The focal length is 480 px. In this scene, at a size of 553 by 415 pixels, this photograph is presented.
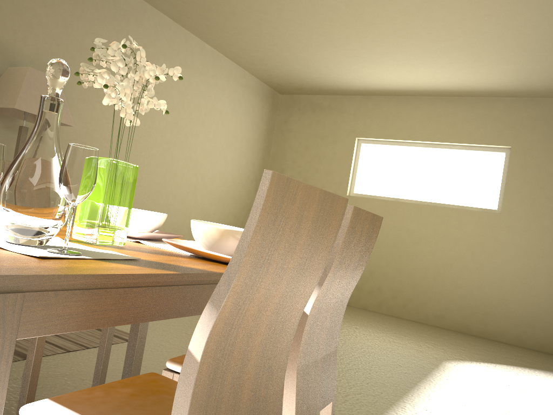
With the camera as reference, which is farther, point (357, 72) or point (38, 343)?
point (357, 72)

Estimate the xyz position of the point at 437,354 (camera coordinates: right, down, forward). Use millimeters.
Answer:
(1504, 1368, 4469)

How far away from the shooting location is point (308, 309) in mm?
1311

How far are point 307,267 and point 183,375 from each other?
1.11 ft

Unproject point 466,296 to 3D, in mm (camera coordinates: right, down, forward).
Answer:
(2372, 1107, 5967)

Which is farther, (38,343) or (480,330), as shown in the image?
(480,330)

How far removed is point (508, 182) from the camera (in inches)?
232

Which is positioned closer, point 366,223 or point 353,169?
point 366,223

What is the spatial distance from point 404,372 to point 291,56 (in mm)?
3874

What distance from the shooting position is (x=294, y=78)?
21.9 ft

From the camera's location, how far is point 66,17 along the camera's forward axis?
4.21 meters

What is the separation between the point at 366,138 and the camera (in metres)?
6.84

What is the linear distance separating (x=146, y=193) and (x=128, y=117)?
407cm

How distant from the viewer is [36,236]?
104cm

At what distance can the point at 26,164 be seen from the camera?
3.38 ft

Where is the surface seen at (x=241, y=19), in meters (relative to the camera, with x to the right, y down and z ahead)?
(-0.37, -1.96, 5.01)

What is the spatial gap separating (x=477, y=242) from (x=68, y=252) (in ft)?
19.0

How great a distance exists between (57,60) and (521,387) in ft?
13.1

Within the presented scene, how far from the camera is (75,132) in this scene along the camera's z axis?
4.43 m

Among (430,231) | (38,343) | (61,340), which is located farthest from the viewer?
(430,231)

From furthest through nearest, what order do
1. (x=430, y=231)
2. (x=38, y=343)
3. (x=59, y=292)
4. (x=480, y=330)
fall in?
(x=430, y=231) → (x=480, y=330) → (x=38, y=343) → (x=59, y=292)

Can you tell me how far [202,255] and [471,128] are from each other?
5.59m

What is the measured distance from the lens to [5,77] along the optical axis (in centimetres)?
360
